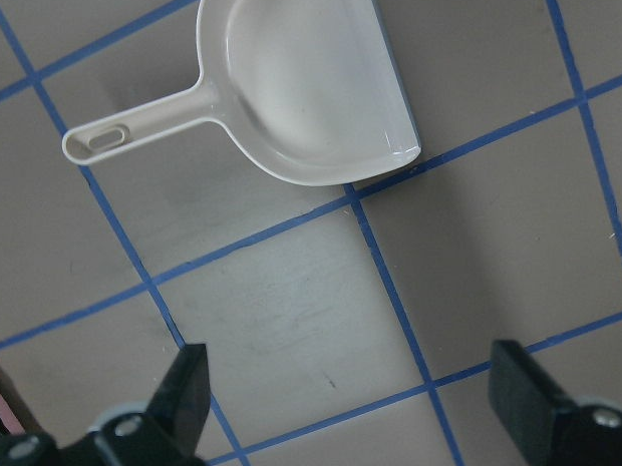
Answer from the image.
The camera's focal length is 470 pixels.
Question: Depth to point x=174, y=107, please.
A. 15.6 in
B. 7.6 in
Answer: A.

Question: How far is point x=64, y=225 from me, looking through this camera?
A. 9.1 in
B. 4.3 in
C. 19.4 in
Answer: C.

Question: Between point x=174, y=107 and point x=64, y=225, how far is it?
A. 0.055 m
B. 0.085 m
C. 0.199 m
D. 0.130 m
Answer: C.

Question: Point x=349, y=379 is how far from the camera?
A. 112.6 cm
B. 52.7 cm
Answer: B.

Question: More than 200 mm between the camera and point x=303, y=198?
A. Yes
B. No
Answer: A.

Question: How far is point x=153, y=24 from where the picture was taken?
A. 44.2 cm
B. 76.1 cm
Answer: A.

